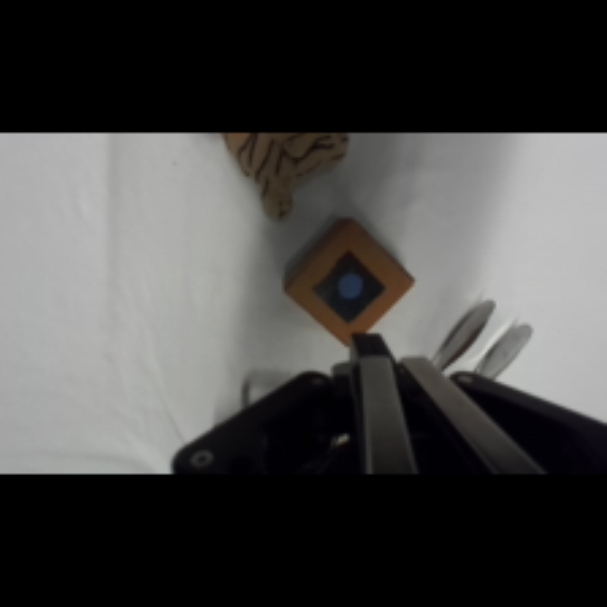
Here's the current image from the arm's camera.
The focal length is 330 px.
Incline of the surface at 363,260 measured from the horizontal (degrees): 1
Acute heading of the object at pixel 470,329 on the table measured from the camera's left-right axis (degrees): 57
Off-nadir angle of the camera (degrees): 15
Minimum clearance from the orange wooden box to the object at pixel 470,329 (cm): 9.5
